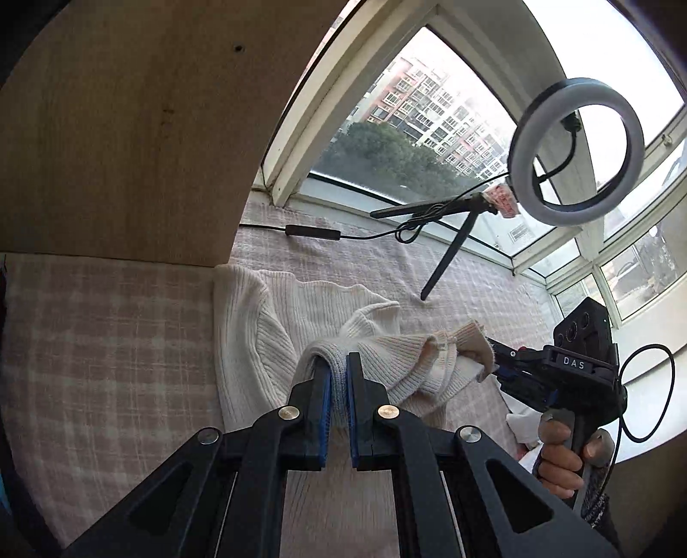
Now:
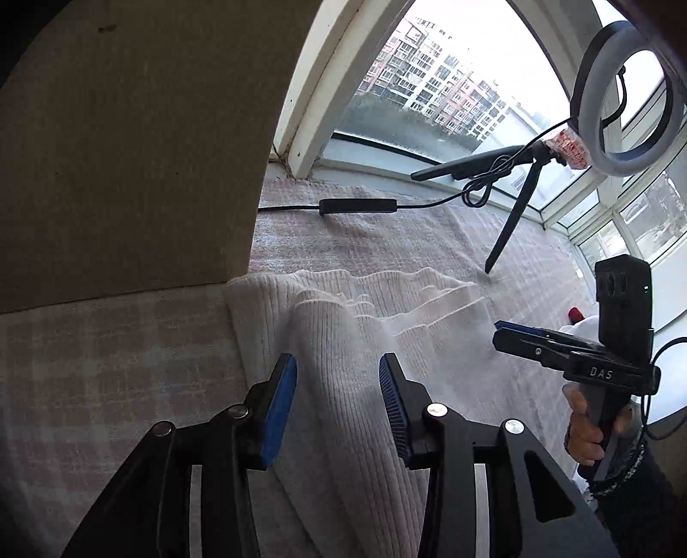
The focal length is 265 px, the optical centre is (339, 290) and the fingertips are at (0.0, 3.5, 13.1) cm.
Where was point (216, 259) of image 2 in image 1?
[207, 249]
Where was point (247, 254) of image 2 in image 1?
[229, 251]
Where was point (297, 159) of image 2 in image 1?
[278, 191]
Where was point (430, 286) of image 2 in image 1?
[359, 299]
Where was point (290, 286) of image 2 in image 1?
[253, 278]
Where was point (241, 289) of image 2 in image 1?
[223, 273]
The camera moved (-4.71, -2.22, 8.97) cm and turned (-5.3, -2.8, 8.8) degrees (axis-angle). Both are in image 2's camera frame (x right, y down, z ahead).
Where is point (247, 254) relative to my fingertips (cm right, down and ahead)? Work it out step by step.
Same point in image 1: (229, 251)
Lens distortion: too large to triangulate
Depth by eye ≈ 15.4 cm
Right of the camera ≈ -5.6 cm
Down from the camera ≈ -2.2 cm
From the fingertips = (right, down, depth) − fingertips = (-5.6, -2.2, 15.4) − (0.0, 3.5, 13.1) = (-5.6, -5.7, 2.3) cm
Between the fingers? no
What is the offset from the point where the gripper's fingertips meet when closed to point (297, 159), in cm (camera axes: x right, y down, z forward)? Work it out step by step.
Same point in image 1: (278, 191)
Lens distortion: too large to triangulate
Depth by eye ≈ 22.9 cm
Right of the camera ≈ -4.1 cm
Down from the camera ≈ -12.6 cm
From the fingertips = (right, down, depth) − fingertips = (-4.1, -12.6, 22.9) − (0.0, 3.5, 13.1) = (-4.1, -16.1, 9.8) cm
Between the fingers? no
